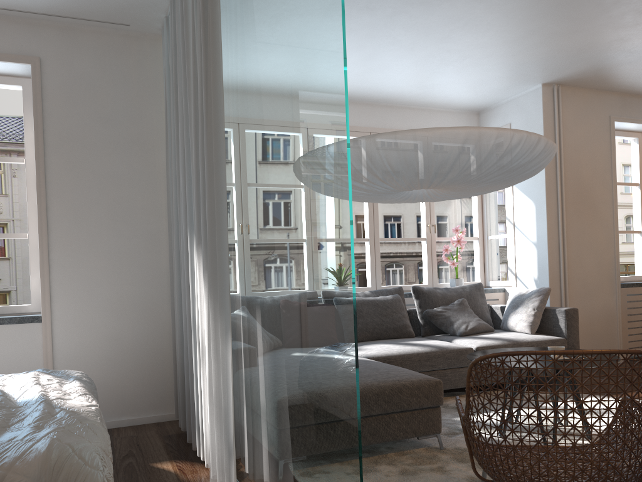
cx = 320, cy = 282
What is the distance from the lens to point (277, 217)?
1974 mm

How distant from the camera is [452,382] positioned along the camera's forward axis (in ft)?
14.0

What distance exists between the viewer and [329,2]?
148 cm

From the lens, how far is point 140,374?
395cm

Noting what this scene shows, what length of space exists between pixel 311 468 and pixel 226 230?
111cm

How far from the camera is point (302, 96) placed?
1.70 m

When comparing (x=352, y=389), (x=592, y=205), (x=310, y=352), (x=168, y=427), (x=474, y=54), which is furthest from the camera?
(x=592, y=205)

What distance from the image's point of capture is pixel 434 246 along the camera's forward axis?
19.7 feet

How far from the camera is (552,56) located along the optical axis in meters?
4.70

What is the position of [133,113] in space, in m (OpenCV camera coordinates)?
(-1.34, -1.21, 3.95)

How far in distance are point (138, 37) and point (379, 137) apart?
237 cm

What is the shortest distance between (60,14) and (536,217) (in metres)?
4.42

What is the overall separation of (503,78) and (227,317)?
4049 mm

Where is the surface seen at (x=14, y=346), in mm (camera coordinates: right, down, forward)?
(-2018, 417, 3654)

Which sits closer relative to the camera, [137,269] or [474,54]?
[137,269]

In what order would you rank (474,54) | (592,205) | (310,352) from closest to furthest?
(310,352)
(474,54)
(592,205)

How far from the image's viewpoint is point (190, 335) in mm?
3112

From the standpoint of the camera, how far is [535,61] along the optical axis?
4.80 metres

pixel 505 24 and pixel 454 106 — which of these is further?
pixel 454 106

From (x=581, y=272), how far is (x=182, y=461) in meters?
4.32

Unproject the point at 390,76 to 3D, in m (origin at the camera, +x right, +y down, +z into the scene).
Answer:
(0.63, -1.86, 5.01)

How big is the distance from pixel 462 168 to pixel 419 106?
3.53 m

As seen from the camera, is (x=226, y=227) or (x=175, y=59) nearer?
(x=226, y=227)
